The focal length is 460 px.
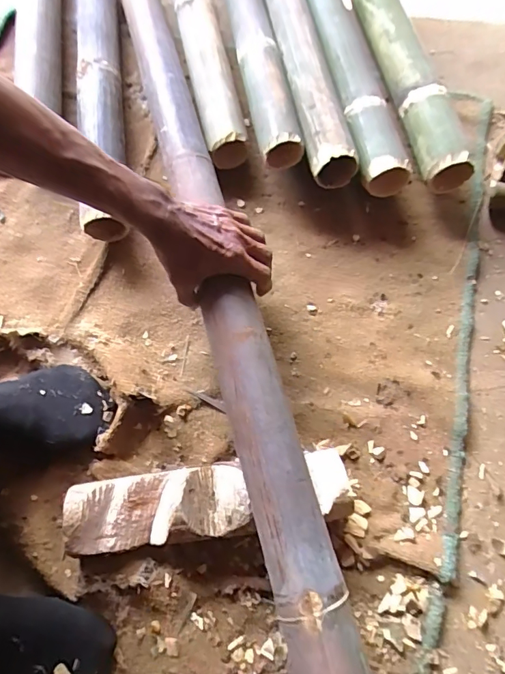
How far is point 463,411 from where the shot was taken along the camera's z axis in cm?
56.1

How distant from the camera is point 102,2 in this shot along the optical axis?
2.380ft

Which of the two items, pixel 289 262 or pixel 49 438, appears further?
pixel 289 262

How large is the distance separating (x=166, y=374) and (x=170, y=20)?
586mm

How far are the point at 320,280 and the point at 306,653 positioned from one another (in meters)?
0.417

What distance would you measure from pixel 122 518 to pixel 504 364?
0.500 metres

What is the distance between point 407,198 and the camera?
2.154ft

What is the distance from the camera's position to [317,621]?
0.398 m

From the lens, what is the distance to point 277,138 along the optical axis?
23.22 inches

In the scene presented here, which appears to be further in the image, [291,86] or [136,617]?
[291,86]

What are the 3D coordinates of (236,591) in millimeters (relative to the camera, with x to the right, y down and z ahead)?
(-18, 272, 500)

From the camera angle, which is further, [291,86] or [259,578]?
[291,86]

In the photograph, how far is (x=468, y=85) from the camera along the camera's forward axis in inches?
28.43

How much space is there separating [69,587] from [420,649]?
37.4 centimetres

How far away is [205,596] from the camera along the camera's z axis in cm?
49.9

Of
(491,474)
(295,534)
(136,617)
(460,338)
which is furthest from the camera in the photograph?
(460,338)

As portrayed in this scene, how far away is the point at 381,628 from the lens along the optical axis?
0.496 meters

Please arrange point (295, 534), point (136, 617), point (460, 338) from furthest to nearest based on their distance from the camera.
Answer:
point (460, 338) > point (136, 617) > point (295, 534)

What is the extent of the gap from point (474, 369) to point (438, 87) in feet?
1.278

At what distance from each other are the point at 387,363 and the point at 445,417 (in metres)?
0.092

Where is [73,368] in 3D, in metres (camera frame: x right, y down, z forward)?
(-0.227, 0.038, 0.570)

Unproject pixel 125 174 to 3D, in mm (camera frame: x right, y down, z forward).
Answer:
(-126, -161, 442)

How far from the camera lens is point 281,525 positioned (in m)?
0.428
